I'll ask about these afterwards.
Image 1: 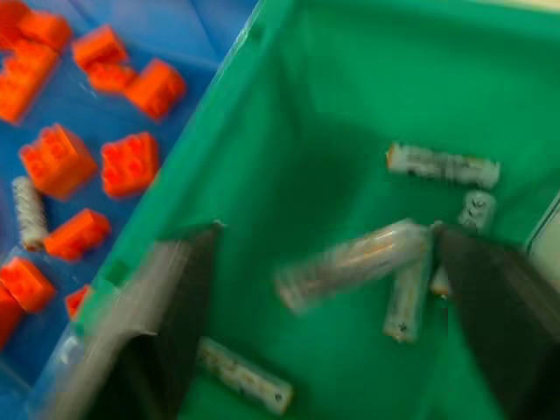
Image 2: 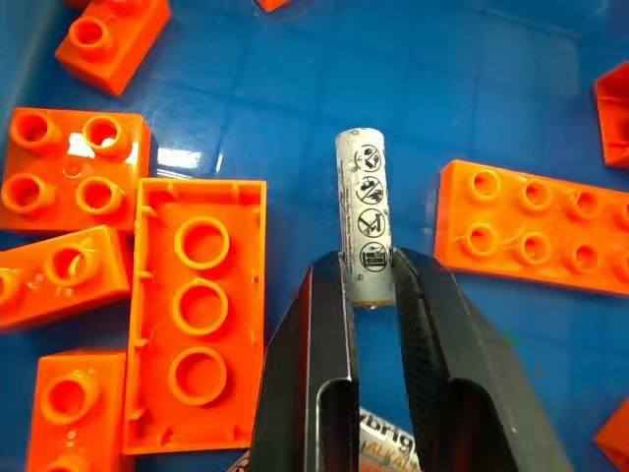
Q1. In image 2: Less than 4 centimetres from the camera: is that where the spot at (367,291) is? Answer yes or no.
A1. no

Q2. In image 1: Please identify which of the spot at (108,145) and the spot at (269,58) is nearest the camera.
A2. the spot at (269,58)

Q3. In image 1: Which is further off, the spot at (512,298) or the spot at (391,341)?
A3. the spot at (391,341)

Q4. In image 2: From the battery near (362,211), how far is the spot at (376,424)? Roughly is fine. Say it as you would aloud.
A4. five centimetres

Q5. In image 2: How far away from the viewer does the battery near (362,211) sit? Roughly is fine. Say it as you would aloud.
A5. ten centimetres

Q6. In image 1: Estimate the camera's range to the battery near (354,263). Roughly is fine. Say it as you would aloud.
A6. sixteen centimetres

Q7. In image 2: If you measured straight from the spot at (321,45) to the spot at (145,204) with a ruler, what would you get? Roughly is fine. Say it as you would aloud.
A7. eight centimetres

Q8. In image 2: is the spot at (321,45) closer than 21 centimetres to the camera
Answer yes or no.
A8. yes

